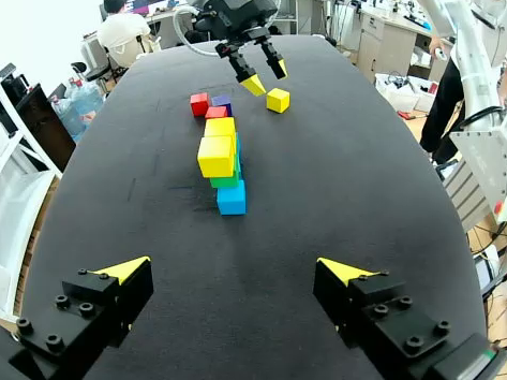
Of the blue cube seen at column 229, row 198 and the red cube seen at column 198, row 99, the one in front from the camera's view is the blue cube.
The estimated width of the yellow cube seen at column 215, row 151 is 0.03m.
